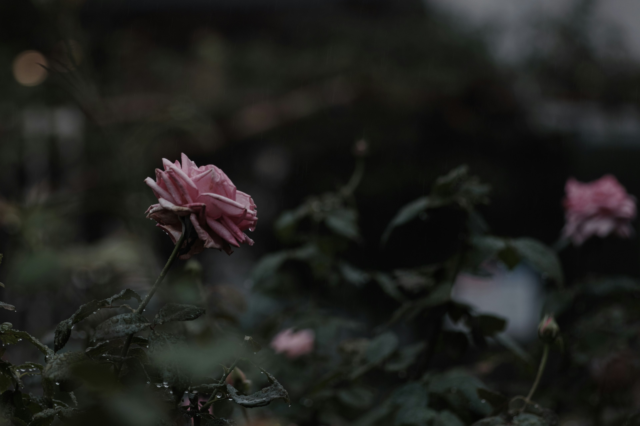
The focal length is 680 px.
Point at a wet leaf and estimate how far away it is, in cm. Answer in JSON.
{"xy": [86, 313], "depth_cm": 45.2}
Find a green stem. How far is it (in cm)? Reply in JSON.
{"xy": [152, 292], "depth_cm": 42.5}
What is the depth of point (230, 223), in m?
0.47
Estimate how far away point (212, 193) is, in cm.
45.4
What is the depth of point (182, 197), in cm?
46.0
